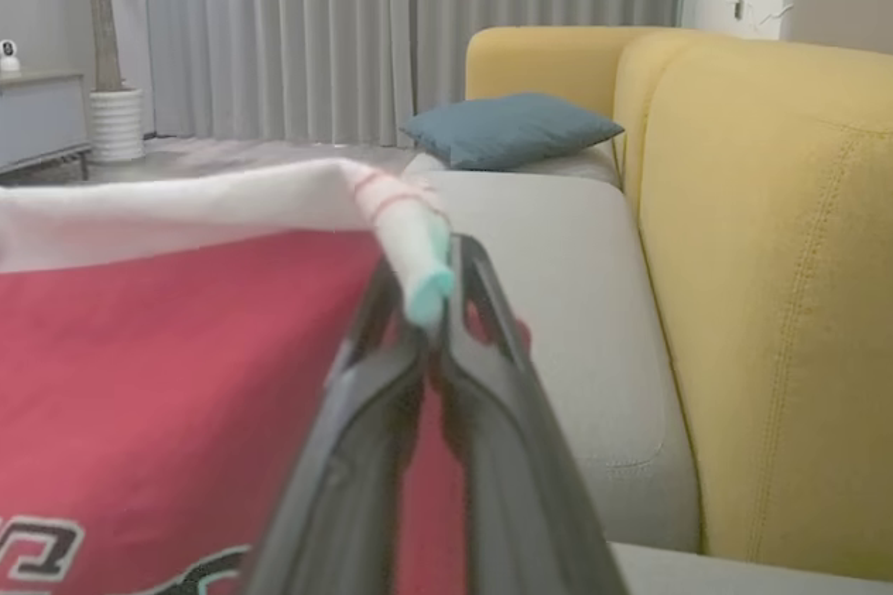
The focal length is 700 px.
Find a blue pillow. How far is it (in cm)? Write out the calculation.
Pixel: (491, 134)
Edge pixels: (419, 145), (610, 118)
Apparent size = sqrt((610 - 419)^2 + (145 - 118)^2) = 193 px
True size ≈ 50.9 cm
Depth = focal length * true size / apparent size = 700 * 50.9 / 193 = 184.6 cm
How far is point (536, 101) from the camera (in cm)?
196.4
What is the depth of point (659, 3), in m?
3.62
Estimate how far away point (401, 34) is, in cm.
390.7
